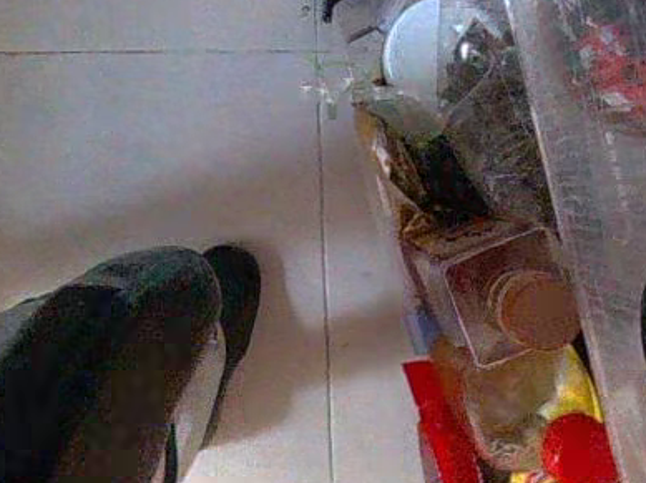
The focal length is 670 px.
Distance of the spot at pixel [238, 48] from the lens?
A: 89.3cm B: 131.6cm C: 193.8cm D: 60.7cm
D
Tell me the distance from the viewpoint to the floor located at [97, 138].
A: 61.1cm B: 111.7cm C: 33.5cm
A
Please tell me the depth of the spot at pixel [140, 95] as seen from the camera.
A: 20.8cm B: 35.6cm C: 60.9cm
C
distance the spot at pixel [216, 4] and the floor located at [97, 138]
A: 34.3cm B: 15.9cm
B
what's the real distance the spot at pixel [153, 60] to the spot at pixel [120, 236]
A: 8.2cm B: 16.0cm
B
Please tell me the depth of the spot at pixel [30, 47] as seen from the camera.
A: 122.5cm B: 60.1cm
B
what is distance of the spot at pixel [120, 236] to the camera
A: 62.0cm B: 30.0cm
A
Camera-to-spot at pixel [215, 452] range?
A: 101.9cm B: 65.8cm
B
